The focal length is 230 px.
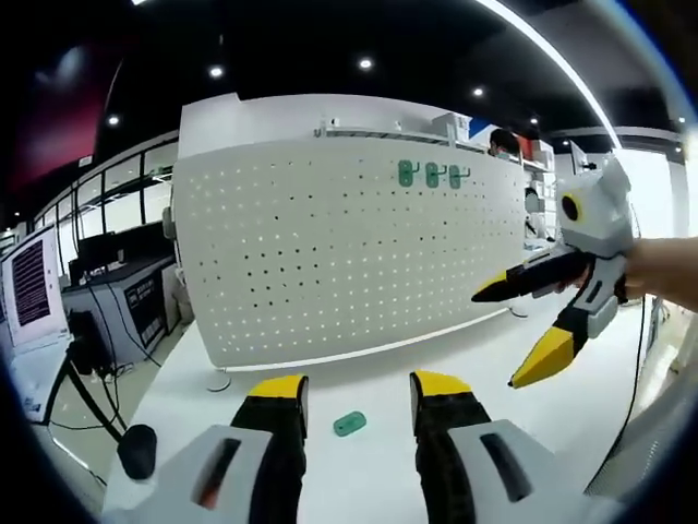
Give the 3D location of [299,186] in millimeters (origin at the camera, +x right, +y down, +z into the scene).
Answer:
(-80, -117, 310)

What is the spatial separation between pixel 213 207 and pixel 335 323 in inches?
10.57

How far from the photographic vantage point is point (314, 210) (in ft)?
1.064

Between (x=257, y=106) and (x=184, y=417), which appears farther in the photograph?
(x=257, y=106)

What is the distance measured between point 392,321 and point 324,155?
0.301 meters

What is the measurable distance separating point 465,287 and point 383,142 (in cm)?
32.1

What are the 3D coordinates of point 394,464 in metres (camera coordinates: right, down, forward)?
(0.044, 0.221, 0.186)

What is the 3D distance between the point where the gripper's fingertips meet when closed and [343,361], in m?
0.291

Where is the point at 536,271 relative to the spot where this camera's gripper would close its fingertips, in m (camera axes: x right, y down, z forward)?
(0.186, -0.047, 0.056)

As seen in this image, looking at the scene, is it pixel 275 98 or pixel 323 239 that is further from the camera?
pixel 275 98

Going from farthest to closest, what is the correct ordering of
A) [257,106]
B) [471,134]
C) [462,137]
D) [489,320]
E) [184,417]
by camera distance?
[471,134]
[462,137]
[257,106]
[489,320]
[184,417]

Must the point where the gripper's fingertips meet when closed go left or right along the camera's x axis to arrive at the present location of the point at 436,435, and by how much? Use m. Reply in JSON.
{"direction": "right", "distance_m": 0.028}

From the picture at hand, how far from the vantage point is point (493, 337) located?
0.404m

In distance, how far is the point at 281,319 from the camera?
0.352m

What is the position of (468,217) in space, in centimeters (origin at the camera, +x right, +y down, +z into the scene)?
(21.8, -9.5, 39.8)

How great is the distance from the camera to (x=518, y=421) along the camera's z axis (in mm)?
197

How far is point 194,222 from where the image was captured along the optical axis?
27.8 centimetres

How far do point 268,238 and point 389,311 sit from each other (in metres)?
0.237

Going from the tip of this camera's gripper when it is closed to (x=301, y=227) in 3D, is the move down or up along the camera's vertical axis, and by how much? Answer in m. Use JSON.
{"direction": "up", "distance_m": 0.109}

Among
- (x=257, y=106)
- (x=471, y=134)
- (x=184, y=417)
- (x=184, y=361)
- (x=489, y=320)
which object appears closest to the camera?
(x=184, y=417)

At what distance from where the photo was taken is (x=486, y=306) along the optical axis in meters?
0.474

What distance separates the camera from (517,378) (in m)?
0.103

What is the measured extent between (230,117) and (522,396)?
309.5 cm

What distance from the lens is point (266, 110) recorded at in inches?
84.47

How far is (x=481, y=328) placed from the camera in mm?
449

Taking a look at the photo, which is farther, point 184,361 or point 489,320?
point 489,320

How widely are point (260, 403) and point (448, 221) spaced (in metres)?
0.402
